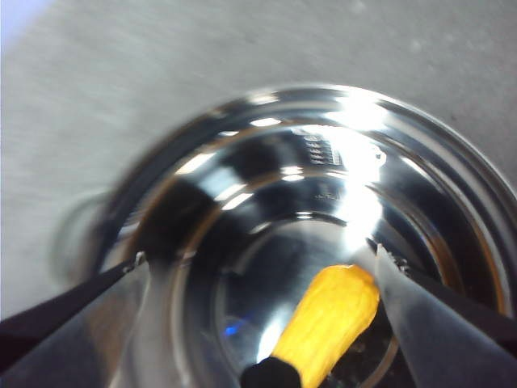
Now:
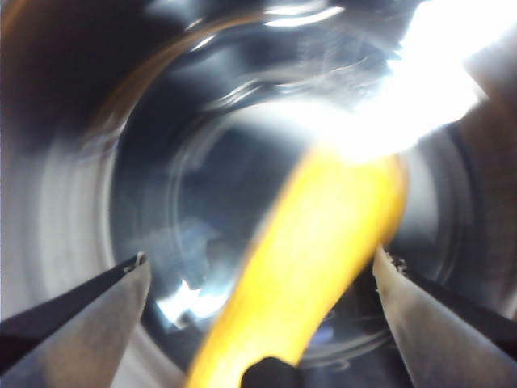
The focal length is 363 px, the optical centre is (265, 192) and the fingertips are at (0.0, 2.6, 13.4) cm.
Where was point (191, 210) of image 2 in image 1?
[233, 309]
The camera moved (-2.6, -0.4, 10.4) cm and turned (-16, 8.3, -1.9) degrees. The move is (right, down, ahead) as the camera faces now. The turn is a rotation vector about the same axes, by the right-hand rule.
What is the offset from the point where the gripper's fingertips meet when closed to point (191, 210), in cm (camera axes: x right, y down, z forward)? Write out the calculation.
Same point in image 1: (233, 309)
Lens distortion: small, but there's too little parallax to triangulate reliably
Estimated depth ≈ 18.0 cm
Right of the camera = (x − centre x) × depth ÷ focal length = (191 − 265) × 18.0 ÷ 363 = -3.7 cm
Down from the camera = (y − centre y) × depth ÷ focal length = (210 − 192) × 18.0 ÷ 363 = 0.9 cm
Offset = (right, down, depth) − fingertips = (-3.7, 0.9, 18.0) − (0.0, 2.6, 13.4) = (-3.7, -1.7, 4.6) cm
If I closed now, would that point be between the fingertips? no
